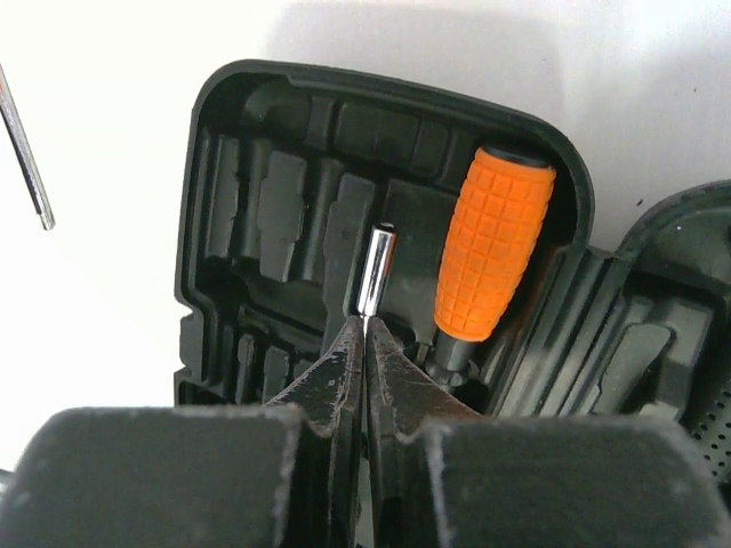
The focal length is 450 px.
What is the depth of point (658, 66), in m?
0.13
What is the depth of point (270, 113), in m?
0.16
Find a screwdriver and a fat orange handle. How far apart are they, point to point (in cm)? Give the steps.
Screwdriver: at (47, 222), depth ≈ 26.7 cm
Fat orange handle: at (500, 206), depth ≈ 12.3 cm
Difference across the image ≈ 23.1 cm
Depth difference = 26.7 - 12.3 = 14.4 cm
Total distance = sqrt(difference across the image^2 + depth difference^2) = sqrt(23.1^2 + 14.4^2) = 27.2 cm
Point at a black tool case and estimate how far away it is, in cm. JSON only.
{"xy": [308, 154], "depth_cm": 15.4}
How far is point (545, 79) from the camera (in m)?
0.14
